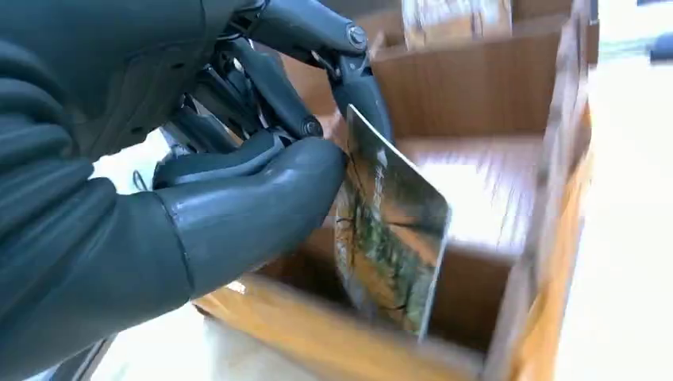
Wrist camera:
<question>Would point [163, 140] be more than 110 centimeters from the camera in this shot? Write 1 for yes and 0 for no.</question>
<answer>0</answer>
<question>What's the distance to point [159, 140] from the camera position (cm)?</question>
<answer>51.3 centimeters</answer>
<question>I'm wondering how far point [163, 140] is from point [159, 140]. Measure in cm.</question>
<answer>0.8 centimeters</answer>
